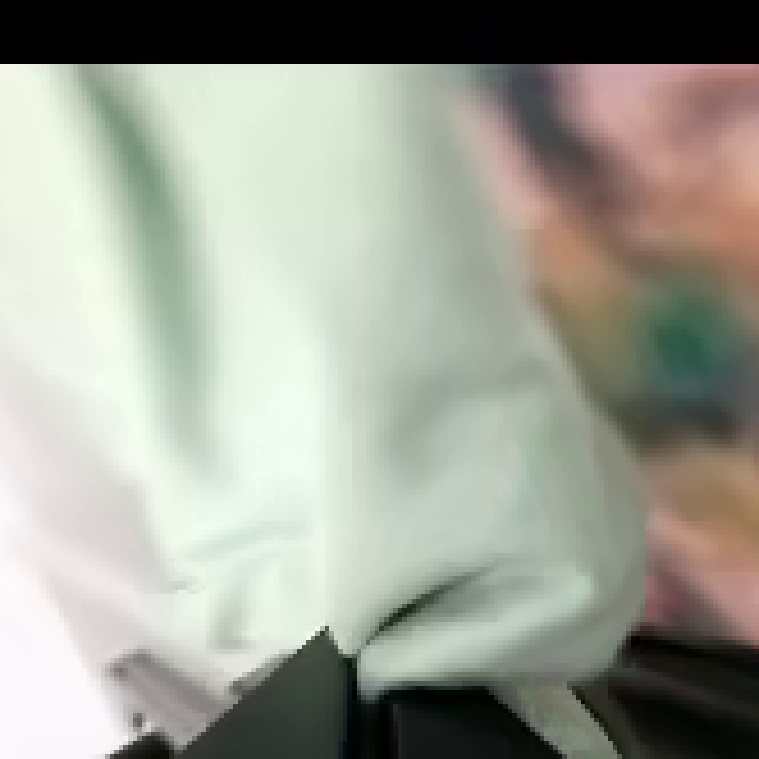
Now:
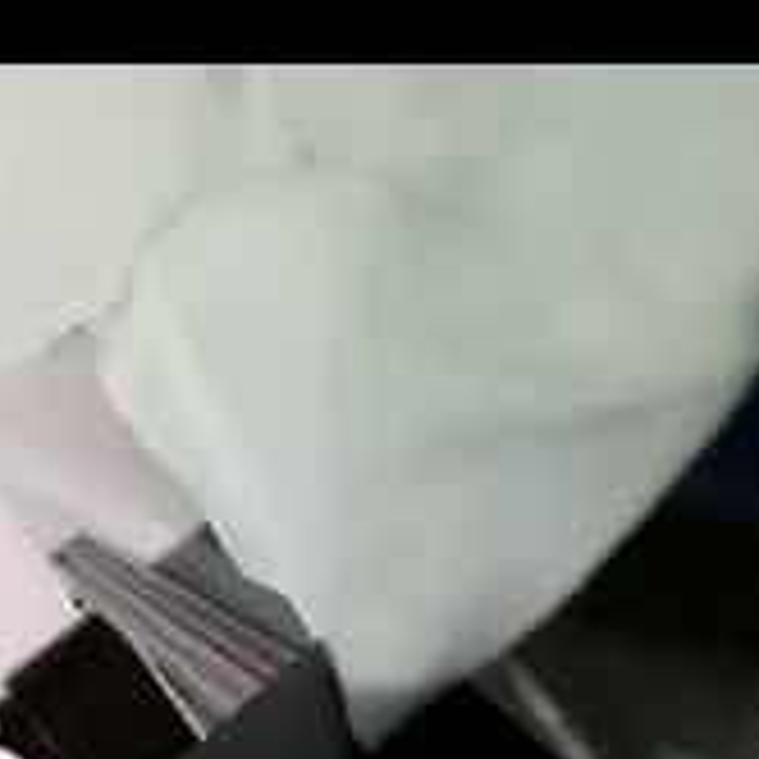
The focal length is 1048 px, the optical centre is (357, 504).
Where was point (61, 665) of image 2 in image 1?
out of view
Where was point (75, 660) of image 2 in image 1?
out of view
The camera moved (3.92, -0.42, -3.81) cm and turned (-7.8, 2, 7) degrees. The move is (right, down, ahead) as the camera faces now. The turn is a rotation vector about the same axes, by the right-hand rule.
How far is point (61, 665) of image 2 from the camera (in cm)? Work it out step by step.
Match in image 1: out of view, so can't triangulate
Estimated depth ≈ 66.2 cm
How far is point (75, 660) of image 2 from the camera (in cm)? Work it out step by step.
Match in image 1: out of view, so can't triangulate
Estimated depth ≈ 66.5 cm
